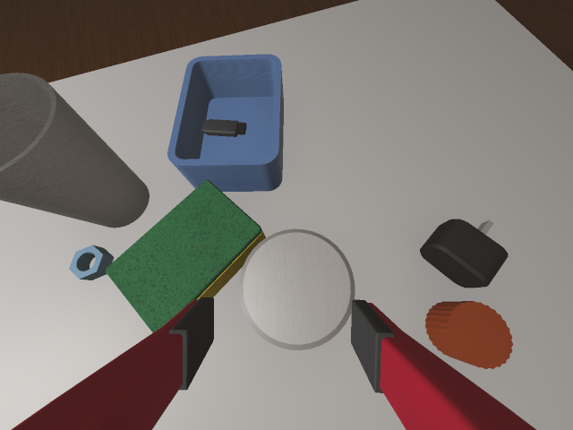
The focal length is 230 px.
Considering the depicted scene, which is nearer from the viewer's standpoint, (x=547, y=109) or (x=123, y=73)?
(x=547, y=109)

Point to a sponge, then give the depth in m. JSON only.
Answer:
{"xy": [185, 255], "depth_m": 0.176}

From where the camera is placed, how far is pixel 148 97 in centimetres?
28.6

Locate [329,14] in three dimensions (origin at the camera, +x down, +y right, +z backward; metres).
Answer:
(-0.277, 0.060, -0.325)

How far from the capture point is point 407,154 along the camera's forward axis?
0.24 metres

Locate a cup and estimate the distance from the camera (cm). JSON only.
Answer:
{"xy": [61, 159], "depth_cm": 14.1}

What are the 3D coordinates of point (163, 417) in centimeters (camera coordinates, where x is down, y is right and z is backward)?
(14.9, -9.1, -17.3)

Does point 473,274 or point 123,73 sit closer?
point 473,274

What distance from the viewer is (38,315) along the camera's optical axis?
20.2cm

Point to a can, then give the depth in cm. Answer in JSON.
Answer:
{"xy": [296, 289], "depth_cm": 16.7}

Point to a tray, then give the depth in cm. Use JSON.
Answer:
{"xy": [240, 102], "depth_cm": 27.2}

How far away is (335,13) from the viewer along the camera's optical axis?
0.33 m

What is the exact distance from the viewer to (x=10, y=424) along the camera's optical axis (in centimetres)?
17.6

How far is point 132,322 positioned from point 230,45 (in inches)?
13.43

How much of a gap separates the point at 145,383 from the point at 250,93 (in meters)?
0.28

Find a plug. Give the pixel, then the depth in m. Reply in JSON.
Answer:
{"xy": [465, 253], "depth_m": 0.171}

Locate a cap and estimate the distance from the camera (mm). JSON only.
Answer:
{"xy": [469, 333], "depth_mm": 157}

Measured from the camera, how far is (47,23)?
1389 mm

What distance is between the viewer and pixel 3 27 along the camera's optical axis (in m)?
1.40

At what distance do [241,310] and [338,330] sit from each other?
8.2 centimetres

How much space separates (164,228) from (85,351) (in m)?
0.12

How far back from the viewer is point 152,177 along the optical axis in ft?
0.81
